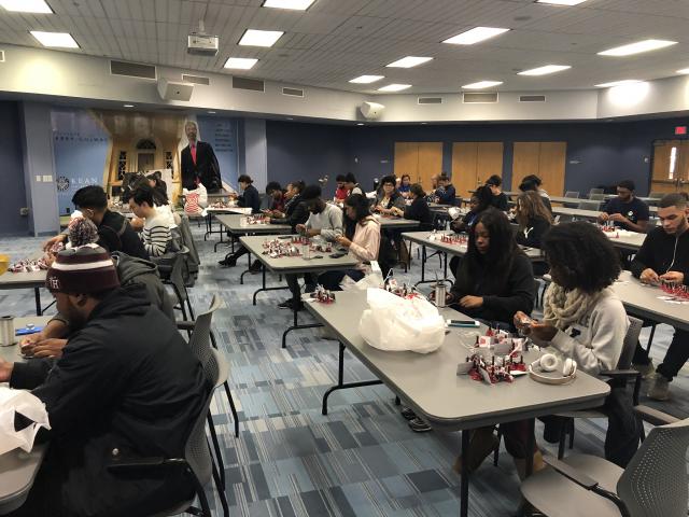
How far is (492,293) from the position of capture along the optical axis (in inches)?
130

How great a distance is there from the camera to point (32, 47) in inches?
356

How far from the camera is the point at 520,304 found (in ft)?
10.5

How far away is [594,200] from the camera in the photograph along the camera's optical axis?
443 inches

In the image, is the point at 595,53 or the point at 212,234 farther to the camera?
the point at 212,234

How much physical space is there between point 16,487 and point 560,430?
232 centimetres

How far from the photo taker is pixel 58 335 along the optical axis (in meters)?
2.50

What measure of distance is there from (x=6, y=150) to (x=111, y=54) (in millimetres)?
3291

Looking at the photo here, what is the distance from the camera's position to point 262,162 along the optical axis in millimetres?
13664

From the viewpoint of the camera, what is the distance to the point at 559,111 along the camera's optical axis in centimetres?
1359

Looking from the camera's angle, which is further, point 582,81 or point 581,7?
point 582,81

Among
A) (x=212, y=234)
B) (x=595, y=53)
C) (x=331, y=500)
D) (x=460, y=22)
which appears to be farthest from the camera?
(x=212, y=234)

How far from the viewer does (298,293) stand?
16.6 feet

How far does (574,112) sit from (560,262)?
12.7m

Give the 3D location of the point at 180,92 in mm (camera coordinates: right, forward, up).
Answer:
(-3227, 10312, 3270)

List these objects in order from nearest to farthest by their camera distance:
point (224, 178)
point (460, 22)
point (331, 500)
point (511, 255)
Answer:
point (331, 500) < point (511, 255) < point (460, 22) < point (224, 178)

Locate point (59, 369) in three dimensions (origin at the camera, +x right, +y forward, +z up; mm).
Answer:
(-876, 1613, -343)

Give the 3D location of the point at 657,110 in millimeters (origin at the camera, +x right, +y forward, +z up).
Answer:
(7009, 11758, 3318)

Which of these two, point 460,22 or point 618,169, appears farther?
point 618,169

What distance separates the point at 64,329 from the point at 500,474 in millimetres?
2321

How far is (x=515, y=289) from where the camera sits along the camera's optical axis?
3.26 m

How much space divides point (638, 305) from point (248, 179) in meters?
7.72

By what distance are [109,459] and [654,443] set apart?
1.62 meters
